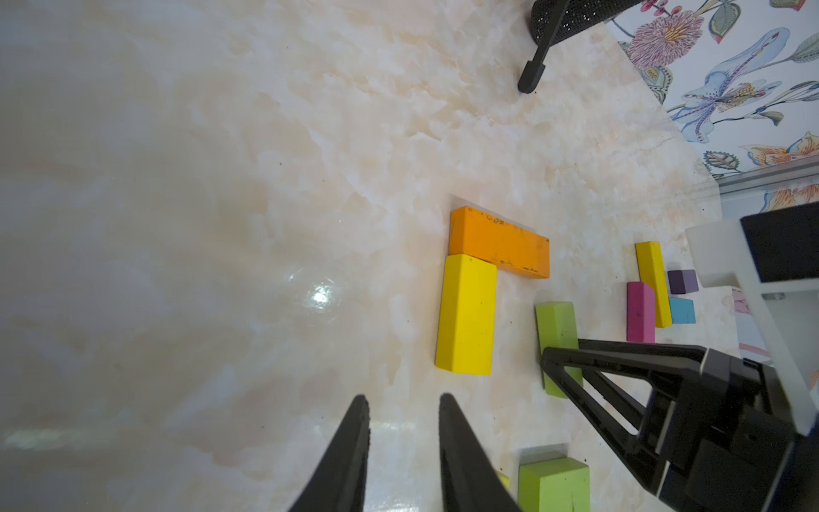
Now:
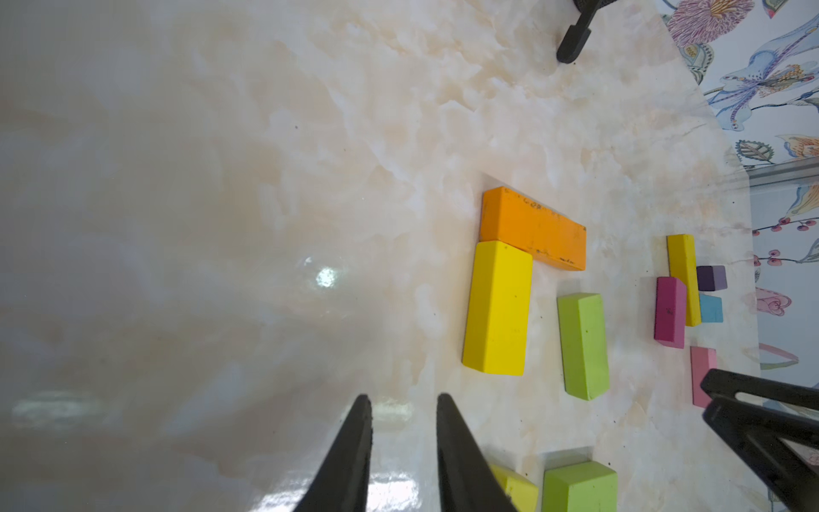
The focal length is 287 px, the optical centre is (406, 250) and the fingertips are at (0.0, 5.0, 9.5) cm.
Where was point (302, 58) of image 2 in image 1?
[285, 105]
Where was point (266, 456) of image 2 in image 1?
[256, 448]
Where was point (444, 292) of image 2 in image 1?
[416, 301]
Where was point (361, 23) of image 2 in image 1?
[336, 73]
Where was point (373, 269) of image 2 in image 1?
[351, 282]
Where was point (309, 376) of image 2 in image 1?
[292, 377]
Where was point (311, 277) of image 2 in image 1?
[295, 290]
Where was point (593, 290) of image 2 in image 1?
[562, 296]
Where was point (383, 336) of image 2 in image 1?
[360, 341]
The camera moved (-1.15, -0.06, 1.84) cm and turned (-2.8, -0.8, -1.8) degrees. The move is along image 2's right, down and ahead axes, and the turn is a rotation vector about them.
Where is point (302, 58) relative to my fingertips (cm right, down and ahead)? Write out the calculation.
Match in image 1: (285, 105)
Lens distortion: small
Without the rotation = (285, 105) rotated by (2.8, 0.8, 1.8) degrees = (291, 84)
Parallax in y = 84 - 58 = 26 px
Pixels from centre = 84 - 250 = -166 px
Depth = (focal length * move down - pixels from centre * move ahead) / parallax = (287 * (-0.06) - (-166) * 1.84) / 26 = (-17.22 - (-305.44)) / 26 = 288.22 / 26 = 11.1 cm
Right of the camera: about -4.0 cm
Down from the camera: about -7.0 cm
From the fingertips = (right, down, depth) - fingertips = (-4.0, -7.0, 11.1) - (0.0, 5.0, 9.5) = (-4.0, -12.0, 1.6) cm
Would closing now pinch that exact spot? no
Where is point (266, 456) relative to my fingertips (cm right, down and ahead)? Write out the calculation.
Match in image 1: (256, 448)
Lens distortion: small
Without the rotation = (256, 448) rotated by (2.8, 0.8, 1.8) degrees = (260, 422)
Parallax in y = 422 - 456 = -34 px
Pixels from centre = 422 - 250 = 172 px
Depth = (focal length * move down - pixels from centre * move ahead) / parallax = (287 * (-0.06) - 172 * 1.84) / (-34) = (-17.22 - 316.48) / (-34) = -333.7 / (-34) = 9.8 cm
Right of the camera: about -4.8 cm
Down from the camera: about 6.6 cm
From the fingertips = (right, down, depth) - fingertips = (-4.8, 6.6, 9.8) - (0.0, 5.0, 9.5) = (-4.8, 1.6, 0.3) cm
Would closing now pinch that exact spot? maybe
